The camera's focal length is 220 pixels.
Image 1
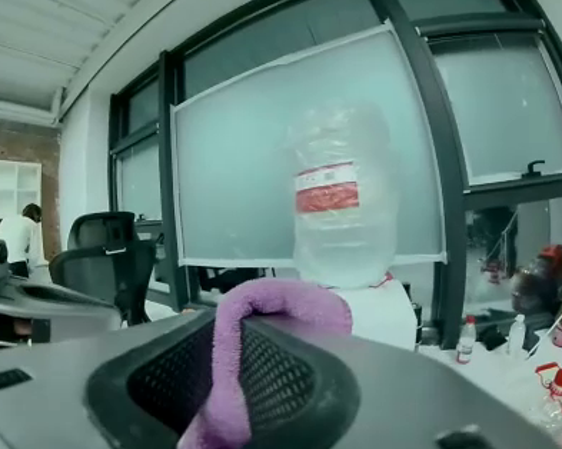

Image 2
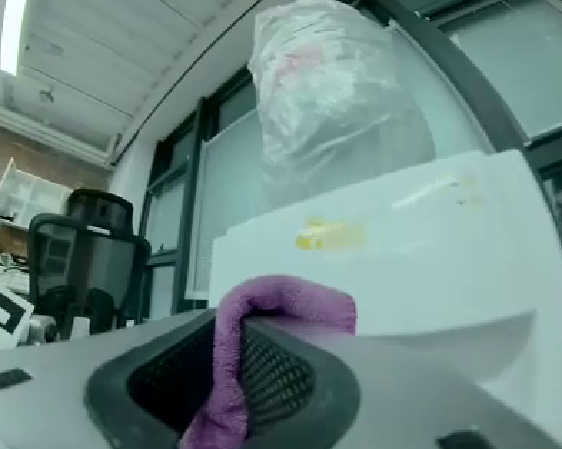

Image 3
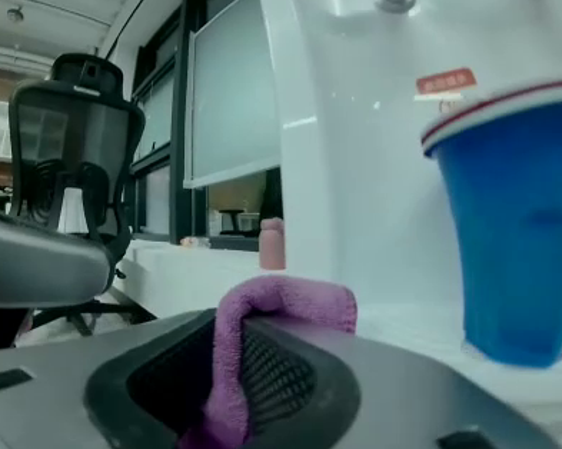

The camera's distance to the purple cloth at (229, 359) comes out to 8.8cm.
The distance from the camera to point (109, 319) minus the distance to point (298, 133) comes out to 80.8cm.
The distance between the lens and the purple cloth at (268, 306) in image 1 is 9.9cm.
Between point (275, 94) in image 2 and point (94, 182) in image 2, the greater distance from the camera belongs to point (94, 182) in image 2.
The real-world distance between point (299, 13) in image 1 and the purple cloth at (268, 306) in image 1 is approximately 170.3cm.
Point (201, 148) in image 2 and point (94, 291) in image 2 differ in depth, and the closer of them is point (94, 291) in image 2.
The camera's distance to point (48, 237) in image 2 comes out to 50.8cm.
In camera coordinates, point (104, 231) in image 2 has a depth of 66.2cm.
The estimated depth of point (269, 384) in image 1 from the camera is 8.1cm.
